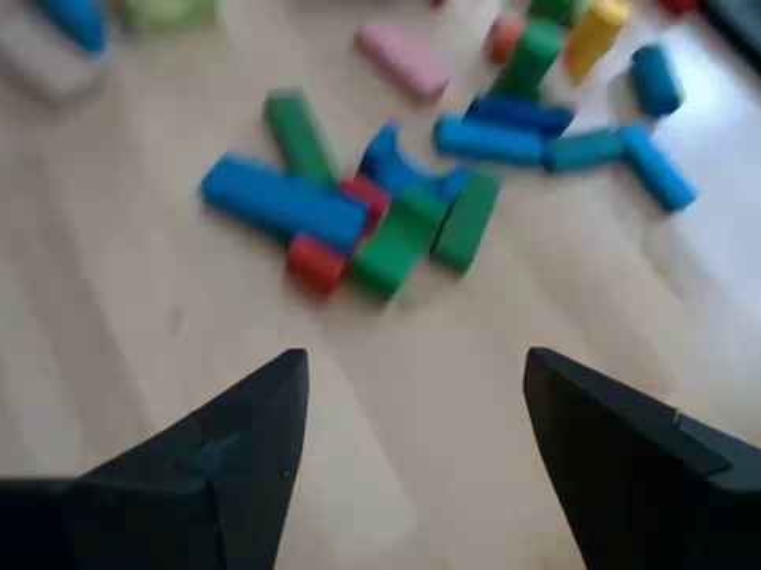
Which direction and how far sideways to align the fingertips with the yellow block located at (x=595, y=46)?
A) 6.3 inches to the left B) 6.3 inches to the right
B)

After going 10 inches forward, am I still short of the yellow block located at (x=595, y=46)?
A) Yes B) No
A)

